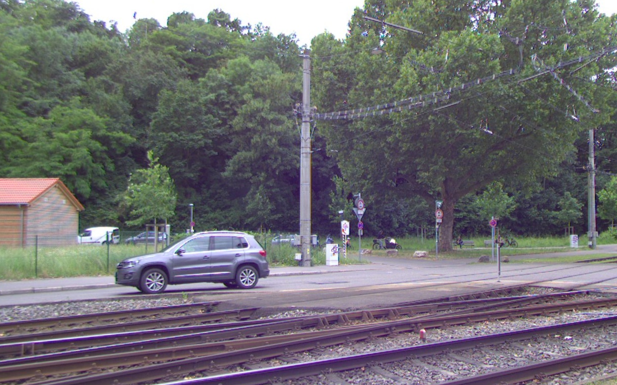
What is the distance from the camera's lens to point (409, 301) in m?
10.8

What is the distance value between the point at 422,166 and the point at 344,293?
24.4 m

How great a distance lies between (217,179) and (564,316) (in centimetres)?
4996

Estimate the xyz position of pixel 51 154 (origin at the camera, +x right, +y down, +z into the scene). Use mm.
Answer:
(-24447, -3455, 49472)

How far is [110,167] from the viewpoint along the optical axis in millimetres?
55378

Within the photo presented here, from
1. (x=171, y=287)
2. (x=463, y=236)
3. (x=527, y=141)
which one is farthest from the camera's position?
(x=463, y=236)

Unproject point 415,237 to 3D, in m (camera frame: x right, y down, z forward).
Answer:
(11.29, 4.50, 50.93)

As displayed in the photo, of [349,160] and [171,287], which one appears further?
[349,160]

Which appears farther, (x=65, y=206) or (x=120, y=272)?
(x=65, y=206)

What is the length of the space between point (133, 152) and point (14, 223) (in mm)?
28542

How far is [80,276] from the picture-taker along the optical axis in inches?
737

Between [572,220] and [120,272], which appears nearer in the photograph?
[120,272]

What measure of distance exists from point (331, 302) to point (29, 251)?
1792cm

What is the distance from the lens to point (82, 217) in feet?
170

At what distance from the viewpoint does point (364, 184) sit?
36629 millimetres

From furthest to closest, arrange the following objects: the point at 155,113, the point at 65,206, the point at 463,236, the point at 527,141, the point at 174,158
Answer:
the point at 155,113 > the point at 463,236 > the point at 174,158 > the point at 65,206 > the point at 527,141

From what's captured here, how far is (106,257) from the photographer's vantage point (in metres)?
21.7

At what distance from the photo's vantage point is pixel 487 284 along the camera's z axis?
1378 centimetres

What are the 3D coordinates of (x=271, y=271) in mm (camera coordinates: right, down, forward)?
(-1112, 2319, 14990)

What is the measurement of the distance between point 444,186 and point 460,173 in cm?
182

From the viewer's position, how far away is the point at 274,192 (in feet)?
172

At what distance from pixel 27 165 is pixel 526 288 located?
47.7 m

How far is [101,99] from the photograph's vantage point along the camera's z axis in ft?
182
